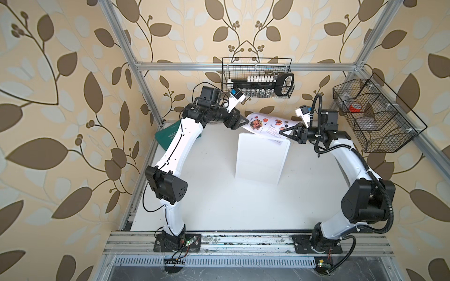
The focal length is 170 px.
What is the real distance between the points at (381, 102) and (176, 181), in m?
0.895
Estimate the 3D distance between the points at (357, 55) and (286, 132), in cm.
61.2
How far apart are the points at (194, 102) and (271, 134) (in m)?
0.355
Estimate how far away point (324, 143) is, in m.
0.633
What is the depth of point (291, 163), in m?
1.031
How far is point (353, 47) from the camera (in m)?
0.872
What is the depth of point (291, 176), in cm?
98.0
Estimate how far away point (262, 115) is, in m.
0.800
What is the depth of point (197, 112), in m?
0.550
